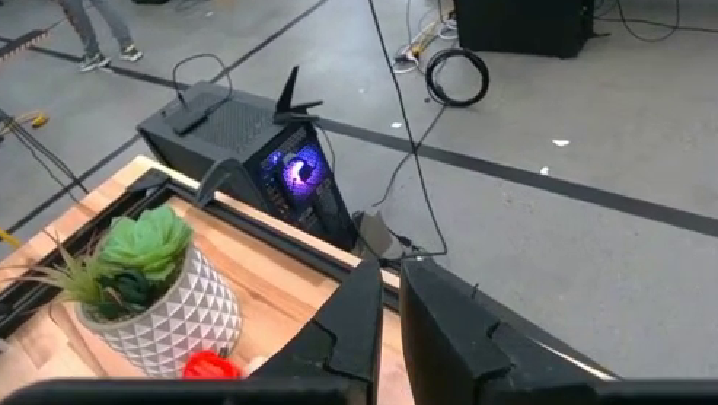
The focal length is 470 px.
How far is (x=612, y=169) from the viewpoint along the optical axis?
1.71 meters

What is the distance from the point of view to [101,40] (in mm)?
4473

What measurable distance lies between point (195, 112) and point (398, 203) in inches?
33.21

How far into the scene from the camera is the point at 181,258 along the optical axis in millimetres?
475

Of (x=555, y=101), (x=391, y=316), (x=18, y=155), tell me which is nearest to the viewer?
(x=391, y=316)

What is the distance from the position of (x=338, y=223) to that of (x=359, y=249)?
13.5 cm

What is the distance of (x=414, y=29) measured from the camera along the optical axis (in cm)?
290.9

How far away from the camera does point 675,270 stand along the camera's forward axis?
1.38 m

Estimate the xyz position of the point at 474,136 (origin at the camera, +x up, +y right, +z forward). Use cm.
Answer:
(28.3, 49.1, 204.7)

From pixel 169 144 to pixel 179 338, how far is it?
93.5 centimetres

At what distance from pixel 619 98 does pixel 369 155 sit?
3.503 ft

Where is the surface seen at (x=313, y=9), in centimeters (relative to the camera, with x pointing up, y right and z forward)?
(148.6, -35.0, 364.4)

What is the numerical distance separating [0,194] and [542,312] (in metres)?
3.12

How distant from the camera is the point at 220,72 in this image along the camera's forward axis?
3.26 meters

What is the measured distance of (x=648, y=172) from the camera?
1656mm

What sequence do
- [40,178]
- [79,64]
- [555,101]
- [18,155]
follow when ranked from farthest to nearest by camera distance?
[79,64], [18,155], [40,178], [555,101]

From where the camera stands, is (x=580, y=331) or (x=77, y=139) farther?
(x=77, y=139)

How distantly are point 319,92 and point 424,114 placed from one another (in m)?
0.70

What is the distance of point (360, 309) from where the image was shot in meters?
0.08

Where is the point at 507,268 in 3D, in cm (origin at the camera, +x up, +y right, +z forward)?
(-21.0, 47.1, 152.2)

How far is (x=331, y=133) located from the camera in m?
2.34

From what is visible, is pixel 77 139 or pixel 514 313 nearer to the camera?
pixel 514 313

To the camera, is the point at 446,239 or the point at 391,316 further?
the point at 446,239
